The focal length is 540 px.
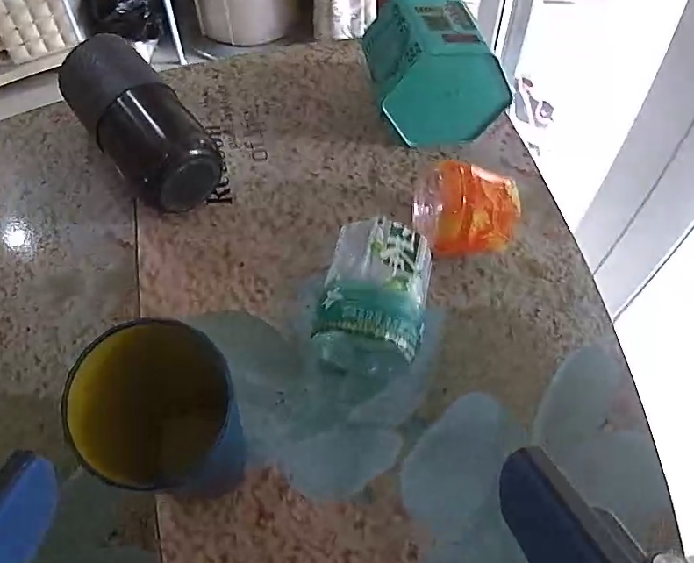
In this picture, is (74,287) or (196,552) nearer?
(196,552)

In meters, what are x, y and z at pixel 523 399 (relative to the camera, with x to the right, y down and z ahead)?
(0.116, 0.075, 0.332)

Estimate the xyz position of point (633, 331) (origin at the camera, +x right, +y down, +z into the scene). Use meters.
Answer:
(0.483, 0.078, 0.812)

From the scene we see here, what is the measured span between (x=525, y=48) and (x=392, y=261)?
100.3 centimetres

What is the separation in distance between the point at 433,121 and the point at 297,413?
24.6 centimetres

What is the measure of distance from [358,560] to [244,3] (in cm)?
162.1

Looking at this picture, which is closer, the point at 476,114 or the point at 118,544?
the point at 118,544

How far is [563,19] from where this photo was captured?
5.482 ft

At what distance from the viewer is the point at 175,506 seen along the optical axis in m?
0.292

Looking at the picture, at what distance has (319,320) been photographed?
0.302 meters

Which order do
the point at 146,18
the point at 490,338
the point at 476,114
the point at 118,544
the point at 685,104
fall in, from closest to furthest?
the point at 118,544 < the point at 490,338 < the point at 476,114 < the point at 685,104 < the point at 146,18

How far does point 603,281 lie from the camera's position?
85.7 cm

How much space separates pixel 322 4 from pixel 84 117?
1.320m

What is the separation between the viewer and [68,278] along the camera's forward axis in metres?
0.368

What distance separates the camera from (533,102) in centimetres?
126.9

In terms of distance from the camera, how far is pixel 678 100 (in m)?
0.574

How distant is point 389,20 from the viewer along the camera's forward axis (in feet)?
1.284

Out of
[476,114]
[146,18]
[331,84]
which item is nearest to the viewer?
[476,114]

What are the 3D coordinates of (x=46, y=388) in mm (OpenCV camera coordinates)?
(-205, 73, 324)

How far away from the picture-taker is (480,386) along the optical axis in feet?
1.103

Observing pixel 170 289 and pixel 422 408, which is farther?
pixel 170 289

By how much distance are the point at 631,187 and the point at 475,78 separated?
0.481 meters

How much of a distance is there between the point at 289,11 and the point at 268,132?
1392mm
